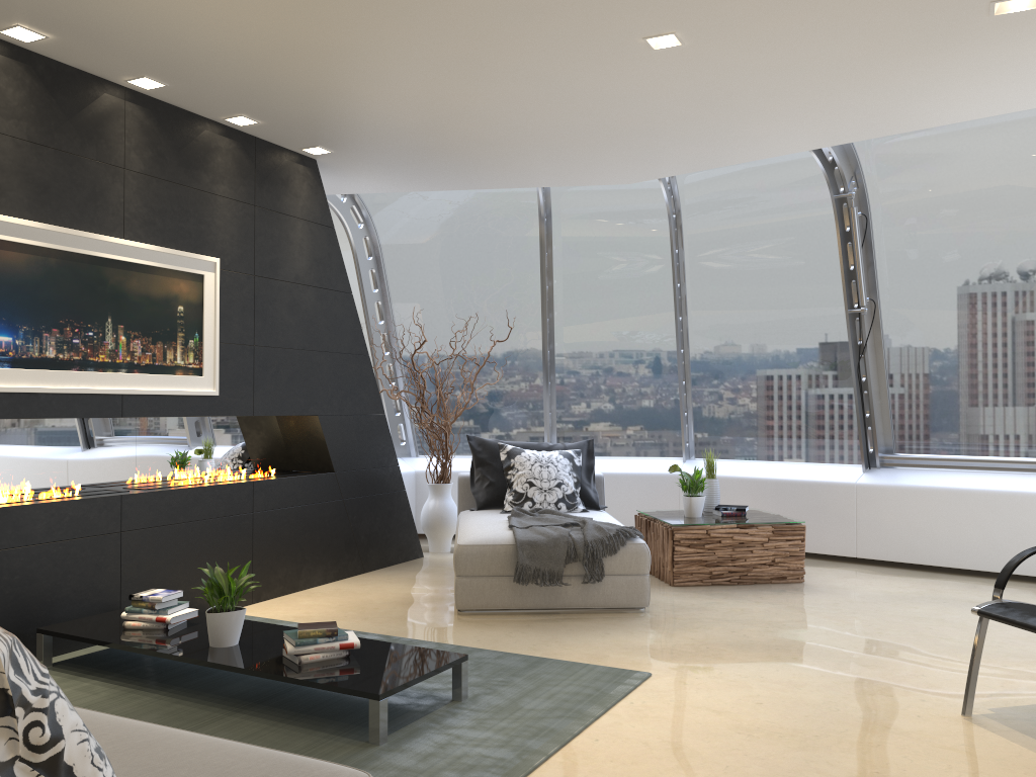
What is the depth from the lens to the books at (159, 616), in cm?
420.5
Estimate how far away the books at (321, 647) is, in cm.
369.1
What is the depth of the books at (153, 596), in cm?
420.7
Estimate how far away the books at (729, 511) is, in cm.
659.4
